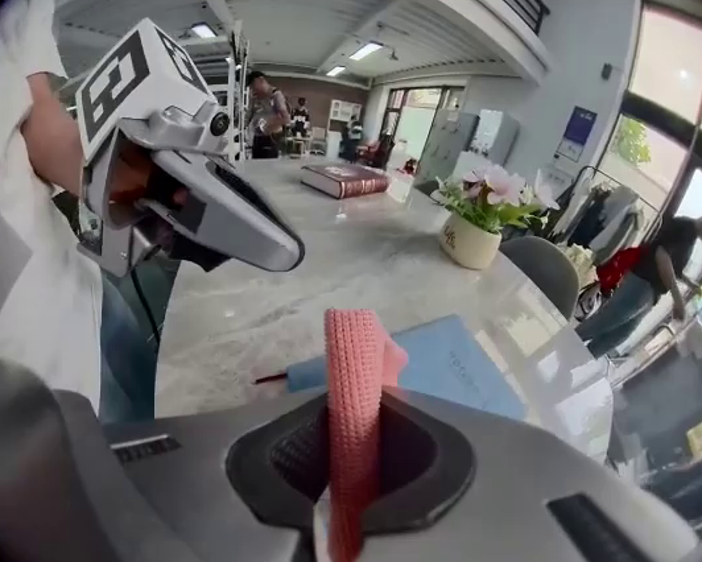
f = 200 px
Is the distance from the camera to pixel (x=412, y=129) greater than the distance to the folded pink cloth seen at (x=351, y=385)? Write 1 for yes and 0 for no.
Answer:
1
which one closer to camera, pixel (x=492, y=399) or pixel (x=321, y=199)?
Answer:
Looks like pixel (x=492, y=399).
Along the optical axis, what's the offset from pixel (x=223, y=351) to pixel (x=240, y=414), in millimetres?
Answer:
That's about -100 millimeters.
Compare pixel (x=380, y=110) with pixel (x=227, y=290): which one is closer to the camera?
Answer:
Pixel (x=227, y=290) is nearer the lens.
